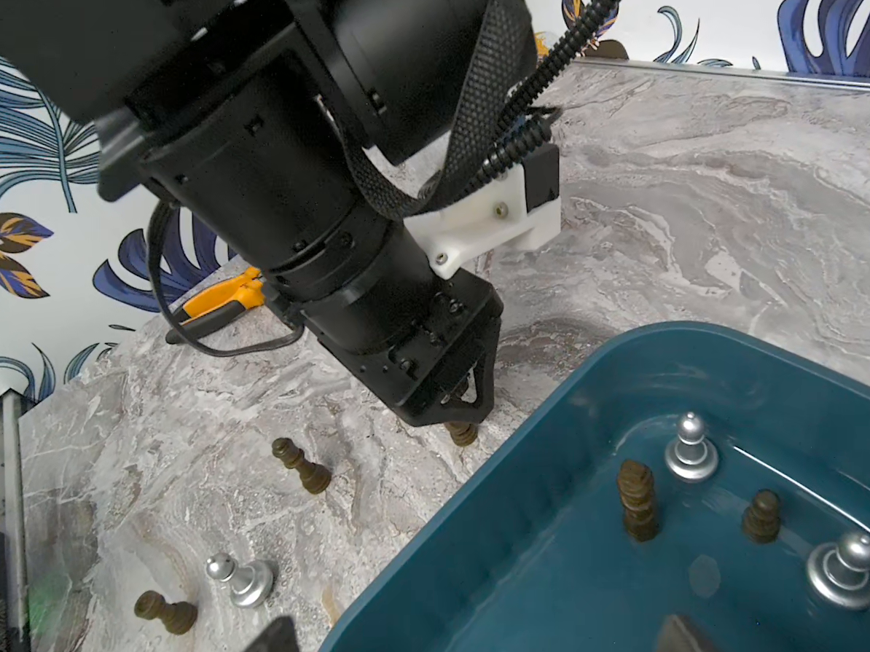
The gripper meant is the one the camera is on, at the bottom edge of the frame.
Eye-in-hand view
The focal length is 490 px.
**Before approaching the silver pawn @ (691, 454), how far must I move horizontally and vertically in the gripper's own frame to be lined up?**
Right: 10.3cm, down: 6.0cm.

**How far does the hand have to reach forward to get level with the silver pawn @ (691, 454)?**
14.0cm.

